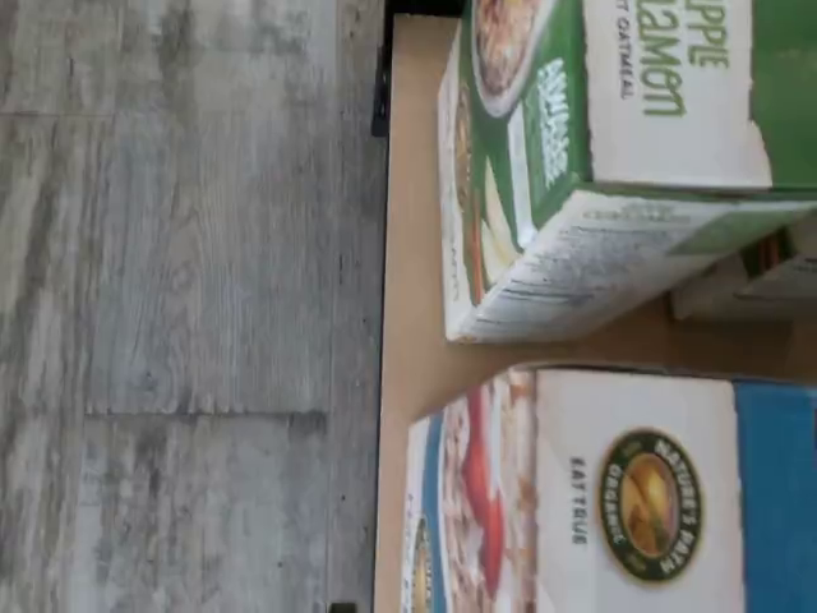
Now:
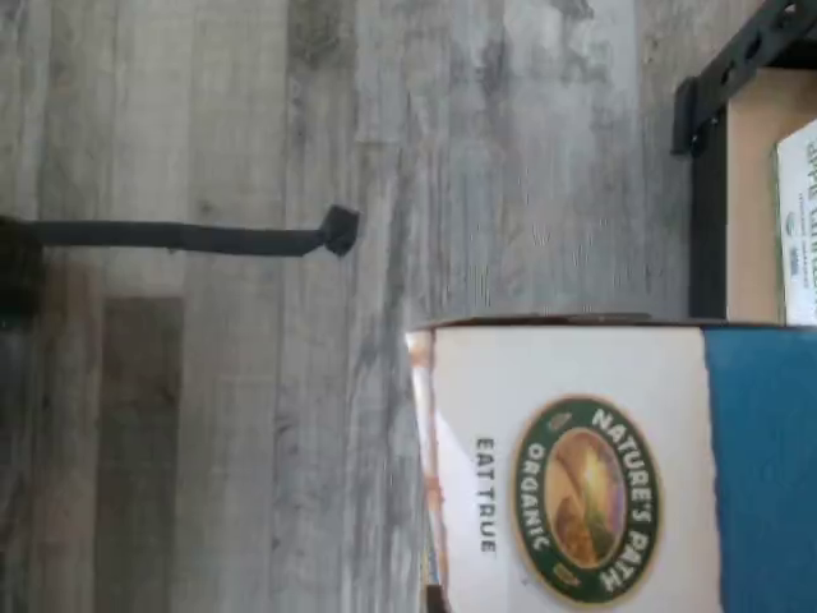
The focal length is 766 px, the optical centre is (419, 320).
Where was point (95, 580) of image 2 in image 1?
out of view
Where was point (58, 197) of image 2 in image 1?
out of view
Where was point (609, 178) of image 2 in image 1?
[301, 158]
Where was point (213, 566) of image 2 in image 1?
out of view
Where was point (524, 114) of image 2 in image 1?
[205, 86]
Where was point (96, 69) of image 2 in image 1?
out of view
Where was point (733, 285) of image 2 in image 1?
[389, 257]
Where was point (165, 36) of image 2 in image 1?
out of view
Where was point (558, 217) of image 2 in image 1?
[240, 201]
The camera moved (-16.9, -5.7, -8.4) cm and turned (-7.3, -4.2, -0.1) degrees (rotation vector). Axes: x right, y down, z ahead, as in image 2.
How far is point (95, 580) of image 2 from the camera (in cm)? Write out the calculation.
Same point in image 1: out of view, so can't triangulate
Estimated depth ~ 51.7 cm
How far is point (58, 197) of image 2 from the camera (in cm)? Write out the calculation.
Same point in image 1: out of view, so can't triangulate
Estimated depth ~ 54.4 cm
